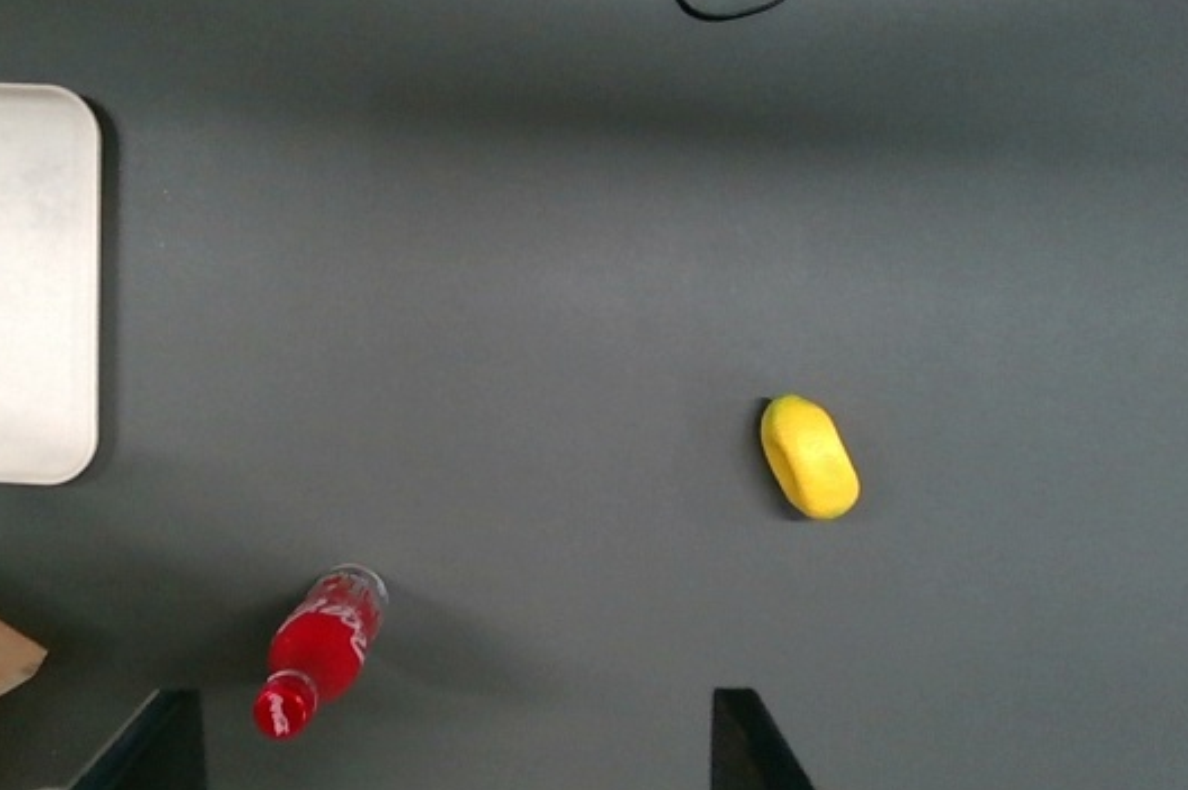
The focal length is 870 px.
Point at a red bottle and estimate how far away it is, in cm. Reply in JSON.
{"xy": [320, 645], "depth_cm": 47.5}
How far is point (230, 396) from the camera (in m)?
0.599
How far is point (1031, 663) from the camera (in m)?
0.613
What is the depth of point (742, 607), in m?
0.609
